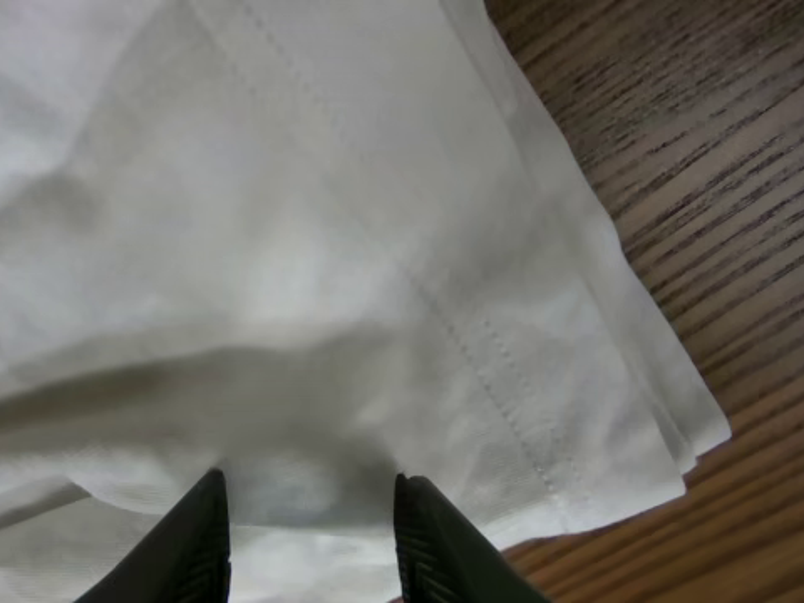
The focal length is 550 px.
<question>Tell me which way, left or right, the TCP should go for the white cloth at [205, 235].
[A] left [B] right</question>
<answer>A</answer>
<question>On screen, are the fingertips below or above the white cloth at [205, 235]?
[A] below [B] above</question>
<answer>A</answer>
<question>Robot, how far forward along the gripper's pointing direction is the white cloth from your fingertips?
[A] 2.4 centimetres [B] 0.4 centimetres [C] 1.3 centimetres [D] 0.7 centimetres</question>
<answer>A</answer>
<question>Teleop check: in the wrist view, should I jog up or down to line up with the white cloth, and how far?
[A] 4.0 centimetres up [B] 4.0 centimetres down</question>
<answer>A</answer>
